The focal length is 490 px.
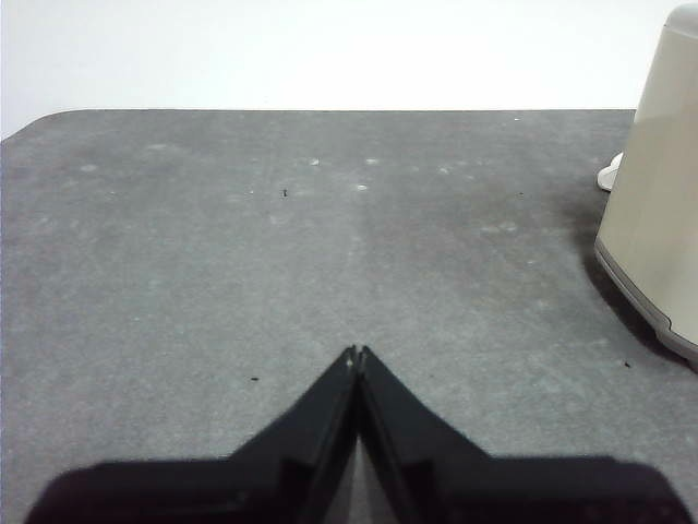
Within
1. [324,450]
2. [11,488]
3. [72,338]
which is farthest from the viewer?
[72,338]

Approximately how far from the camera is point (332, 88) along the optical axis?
0.711 metres

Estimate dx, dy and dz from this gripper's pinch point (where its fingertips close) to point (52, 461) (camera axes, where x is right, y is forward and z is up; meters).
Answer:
(-0.147, 0.115, -0.066)

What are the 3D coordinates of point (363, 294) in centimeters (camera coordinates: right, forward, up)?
(0.5, 35.4, -2.3)

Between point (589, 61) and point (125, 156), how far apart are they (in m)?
0.632

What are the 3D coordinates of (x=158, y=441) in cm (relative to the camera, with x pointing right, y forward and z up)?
(-9.9, 24.8, -8.9)

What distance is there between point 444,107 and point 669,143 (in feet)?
1.586

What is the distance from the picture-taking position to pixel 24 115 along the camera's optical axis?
70.7cm

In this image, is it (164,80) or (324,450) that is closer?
(324,450)

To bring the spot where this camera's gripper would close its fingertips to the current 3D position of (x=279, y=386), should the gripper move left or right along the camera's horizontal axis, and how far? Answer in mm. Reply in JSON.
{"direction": "left", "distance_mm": 45}

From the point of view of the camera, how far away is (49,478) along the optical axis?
23.0cm

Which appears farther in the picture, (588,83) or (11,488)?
(588,83)

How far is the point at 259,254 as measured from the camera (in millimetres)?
395

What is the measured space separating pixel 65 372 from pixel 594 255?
38.4cm

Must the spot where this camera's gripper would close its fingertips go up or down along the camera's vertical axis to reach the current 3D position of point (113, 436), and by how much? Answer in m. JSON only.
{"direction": "down", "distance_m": 0.058}

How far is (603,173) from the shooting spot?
52.2 centimetres

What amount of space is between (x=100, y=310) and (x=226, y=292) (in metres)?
0.081

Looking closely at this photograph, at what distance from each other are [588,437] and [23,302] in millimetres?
361

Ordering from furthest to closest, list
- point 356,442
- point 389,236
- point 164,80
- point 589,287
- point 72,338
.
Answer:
point 164,80
point 389,236
point 589,287
point 72,338
point 356,442

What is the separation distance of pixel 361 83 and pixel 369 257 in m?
0.403

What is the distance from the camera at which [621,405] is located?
273 millimetres

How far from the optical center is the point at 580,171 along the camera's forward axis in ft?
1.797

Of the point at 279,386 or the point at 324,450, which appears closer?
the point at 324,450

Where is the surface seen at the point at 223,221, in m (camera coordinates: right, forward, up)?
(-0.119, 0.440, 0.037)

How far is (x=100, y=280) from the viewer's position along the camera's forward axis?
0.363 meters

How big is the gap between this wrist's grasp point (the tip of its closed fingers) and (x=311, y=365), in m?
0.176

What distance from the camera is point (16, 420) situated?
0.257m
